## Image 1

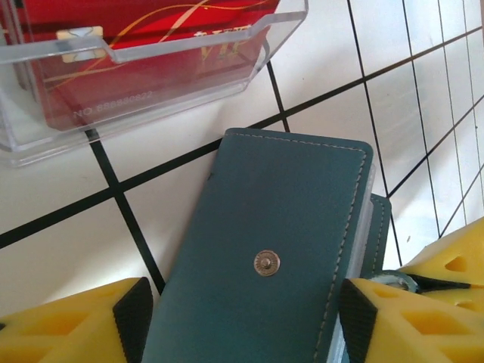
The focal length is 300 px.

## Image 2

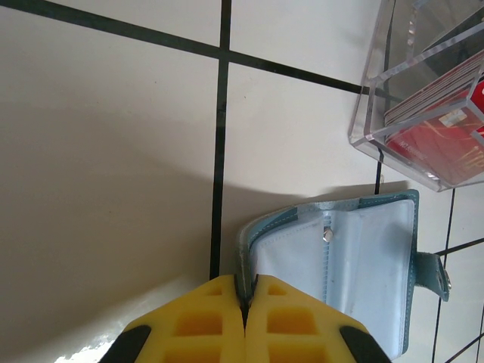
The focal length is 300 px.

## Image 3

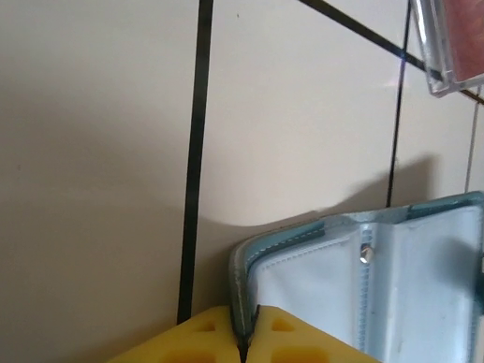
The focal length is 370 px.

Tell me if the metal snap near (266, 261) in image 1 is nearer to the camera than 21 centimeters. yes
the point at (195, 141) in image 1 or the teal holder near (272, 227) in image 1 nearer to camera the teal holder near (272, 227) in image 1
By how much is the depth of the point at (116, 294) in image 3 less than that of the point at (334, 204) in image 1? 2.8 centimeters
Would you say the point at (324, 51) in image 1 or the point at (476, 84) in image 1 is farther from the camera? the point at (476, 84) in image 1
